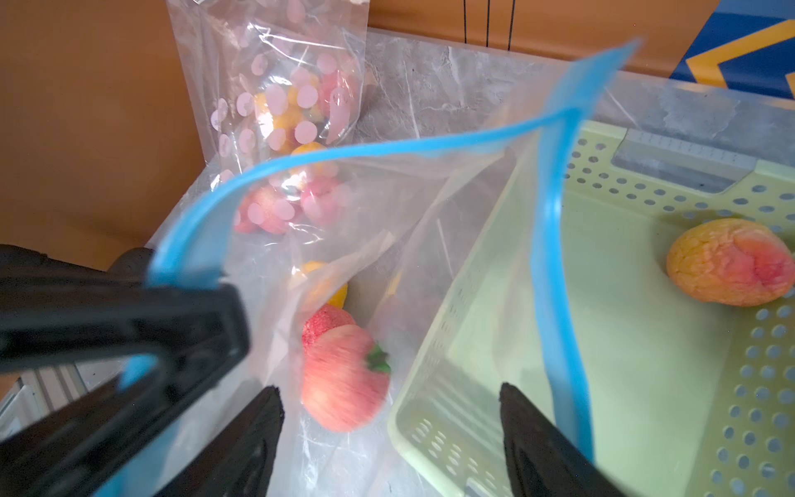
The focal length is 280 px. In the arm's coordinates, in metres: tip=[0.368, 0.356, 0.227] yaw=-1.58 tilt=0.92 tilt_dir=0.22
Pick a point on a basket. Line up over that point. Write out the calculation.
Basket: pixel (689, 206)
Where the gripper would land: (449, 387)
Gap right in the image ≈ 0.221 m
Gap up in the image ≈ 0.137 m
Image right, in the arm's axes = (cos(yaw), sin(yaw)) = (cos(-1.58), sin(-1.58)) = (-0.009, -1.000)
Image up, in the arm's axes = (-sin(yaw), cos(yaw)) = (1.000, -0.009)
Move = gap right · image right + gap up · image up = 0.221 · (-0.009, -1.000) + 0.137 · (1.000, -0.009) = (0.135, -0.222) m
Target = tip + move = (0.368, 0.356) + (0.135, -0.222) = (0.503, 0.134) m
Distance to move = √(0.135² + (-0.222)²) = 0.260 m
Lined up before moving (within 0.02 m)? 0.260 ≥ 0.02, so no
